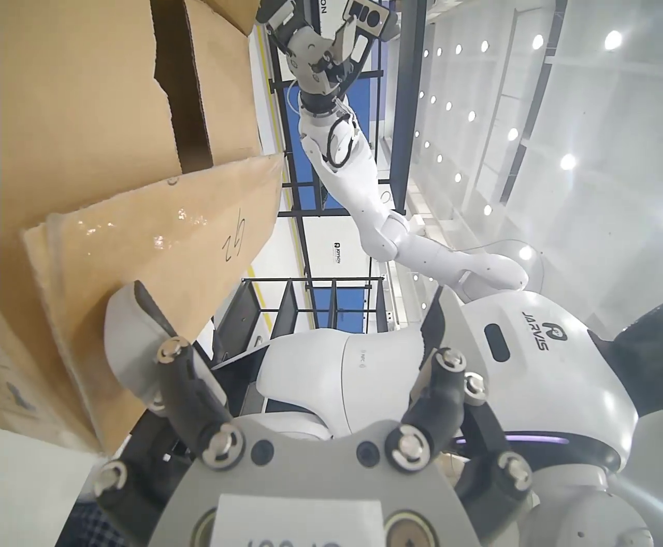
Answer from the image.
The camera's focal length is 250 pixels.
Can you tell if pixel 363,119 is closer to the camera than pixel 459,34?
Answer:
Yep
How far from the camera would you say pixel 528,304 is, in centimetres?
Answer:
Around 39.6 cm
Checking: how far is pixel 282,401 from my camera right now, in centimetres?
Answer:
Around 49.3 cm
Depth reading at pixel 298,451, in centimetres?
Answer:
Around 5.7 cm
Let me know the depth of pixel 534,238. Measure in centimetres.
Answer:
Around 395.6 cm
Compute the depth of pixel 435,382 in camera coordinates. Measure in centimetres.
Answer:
Around 7.3 cm
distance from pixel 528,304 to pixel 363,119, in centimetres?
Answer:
Around 282.2 cm
